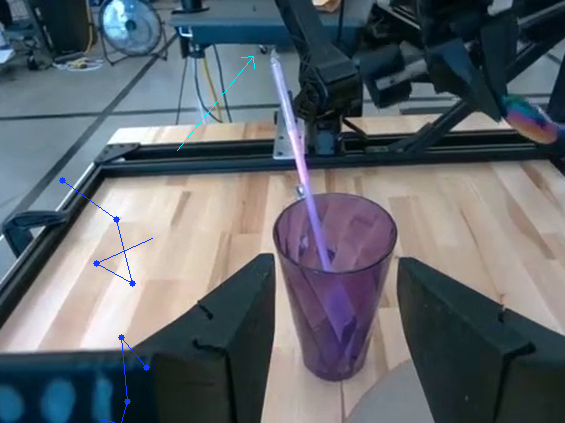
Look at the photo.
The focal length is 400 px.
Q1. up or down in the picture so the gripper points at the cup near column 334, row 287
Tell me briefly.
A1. In the picture, down.

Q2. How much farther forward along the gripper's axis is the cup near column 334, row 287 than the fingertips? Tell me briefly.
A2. Roughly 14.0 centimeters.

